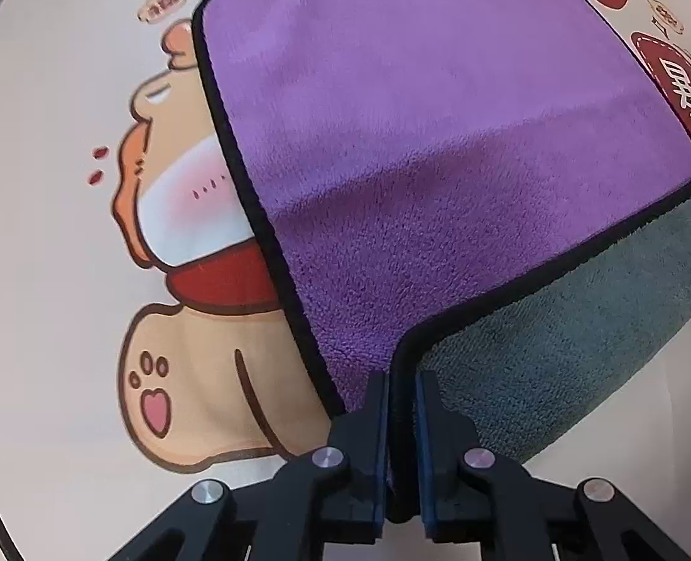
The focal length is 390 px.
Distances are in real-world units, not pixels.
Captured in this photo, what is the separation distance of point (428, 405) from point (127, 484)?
5.30 inches

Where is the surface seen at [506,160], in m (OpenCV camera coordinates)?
(0.074, -0.057, 0.164)

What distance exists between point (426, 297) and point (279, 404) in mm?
71

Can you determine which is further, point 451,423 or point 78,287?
point 78,287

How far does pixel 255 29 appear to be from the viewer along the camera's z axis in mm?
178

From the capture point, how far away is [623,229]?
0.154 metres

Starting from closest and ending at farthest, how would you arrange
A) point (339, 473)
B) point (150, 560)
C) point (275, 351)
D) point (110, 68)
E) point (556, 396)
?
point (150, 560), point (339, 473), point (556, 396), point (275, 351), point (110, 68)

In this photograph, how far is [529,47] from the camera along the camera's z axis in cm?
18.4

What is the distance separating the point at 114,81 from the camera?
0.176 metres

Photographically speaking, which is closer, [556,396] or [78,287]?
[556,396]

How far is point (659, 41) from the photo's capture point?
0.212 m

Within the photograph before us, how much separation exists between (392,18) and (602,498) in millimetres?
233

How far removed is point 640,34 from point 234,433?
412mm

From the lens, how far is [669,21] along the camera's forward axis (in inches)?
8.94

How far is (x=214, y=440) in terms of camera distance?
0.453ft

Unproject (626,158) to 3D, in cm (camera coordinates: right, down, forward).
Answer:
(15.8, -7.2, 17.0)

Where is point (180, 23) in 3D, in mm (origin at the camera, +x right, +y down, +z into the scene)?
(-109, -159, 187)

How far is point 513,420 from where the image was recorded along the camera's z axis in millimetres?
118

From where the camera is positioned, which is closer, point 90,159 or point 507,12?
point 90,159

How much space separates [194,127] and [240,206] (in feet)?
0.172

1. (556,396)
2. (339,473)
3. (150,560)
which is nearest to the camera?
(150,560)

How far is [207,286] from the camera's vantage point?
5.96 inches

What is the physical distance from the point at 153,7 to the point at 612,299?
320 mm
